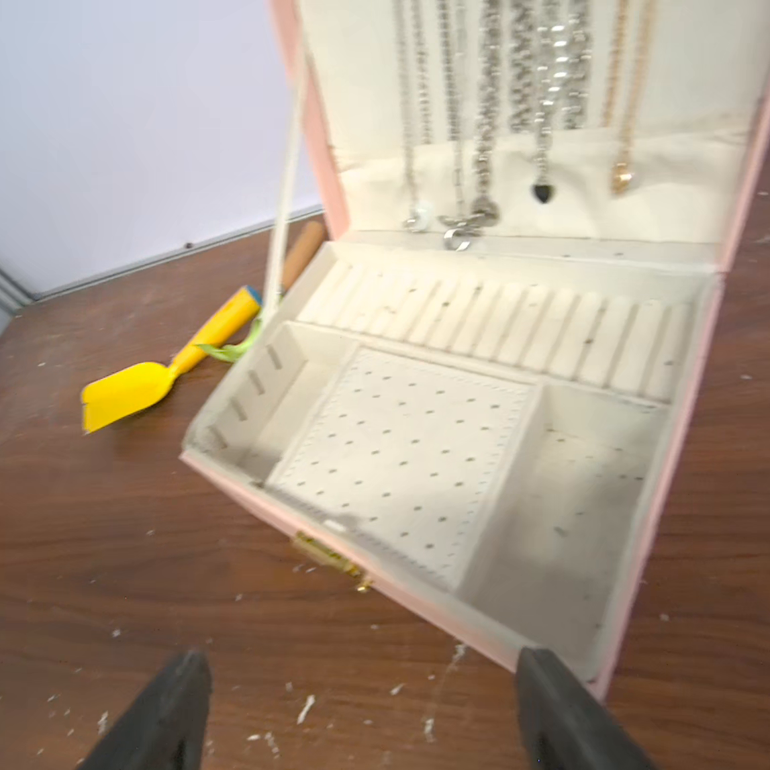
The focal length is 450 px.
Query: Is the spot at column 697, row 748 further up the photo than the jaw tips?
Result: no
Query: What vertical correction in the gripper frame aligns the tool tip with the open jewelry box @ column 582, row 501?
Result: 5.3 cm down
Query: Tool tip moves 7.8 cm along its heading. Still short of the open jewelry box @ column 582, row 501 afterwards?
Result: yes
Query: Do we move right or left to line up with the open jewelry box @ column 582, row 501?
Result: right
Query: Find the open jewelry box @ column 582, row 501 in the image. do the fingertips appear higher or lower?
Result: lower
